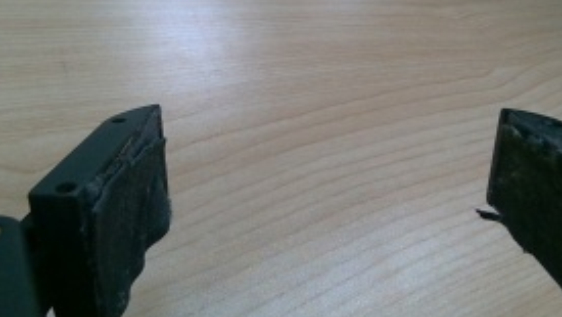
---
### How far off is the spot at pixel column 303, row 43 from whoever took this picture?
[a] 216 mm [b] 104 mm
[a]

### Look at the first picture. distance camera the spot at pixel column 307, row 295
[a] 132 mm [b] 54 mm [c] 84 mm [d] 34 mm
[a]

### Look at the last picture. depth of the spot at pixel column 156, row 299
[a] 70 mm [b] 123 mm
[b]

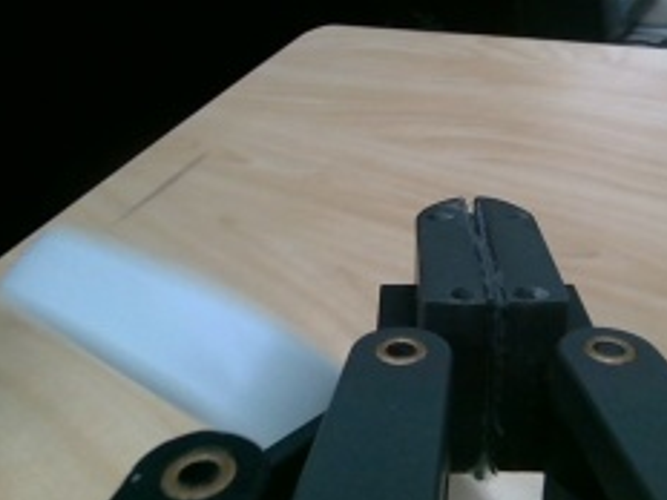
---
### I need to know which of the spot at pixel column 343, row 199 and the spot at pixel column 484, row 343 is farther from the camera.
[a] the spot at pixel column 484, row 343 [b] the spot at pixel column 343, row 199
[b]

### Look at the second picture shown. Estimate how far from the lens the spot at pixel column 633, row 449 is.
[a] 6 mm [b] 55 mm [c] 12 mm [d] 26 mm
[b]

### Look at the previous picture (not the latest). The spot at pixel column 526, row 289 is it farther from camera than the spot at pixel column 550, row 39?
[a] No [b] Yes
[a]

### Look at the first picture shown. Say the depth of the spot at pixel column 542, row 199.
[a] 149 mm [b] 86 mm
[b]

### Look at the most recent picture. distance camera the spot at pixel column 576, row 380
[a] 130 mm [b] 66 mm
[b]

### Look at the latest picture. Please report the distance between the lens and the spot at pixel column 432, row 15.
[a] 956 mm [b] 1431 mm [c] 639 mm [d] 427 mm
[b]

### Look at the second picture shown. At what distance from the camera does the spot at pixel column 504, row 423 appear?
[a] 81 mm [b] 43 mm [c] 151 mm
[a]

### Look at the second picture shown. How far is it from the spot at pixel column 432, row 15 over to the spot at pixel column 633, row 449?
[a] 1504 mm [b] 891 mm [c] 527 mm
[a]

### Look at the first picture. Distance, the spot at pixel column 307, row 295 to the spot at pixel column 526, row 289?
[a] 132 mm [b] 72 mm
[b]

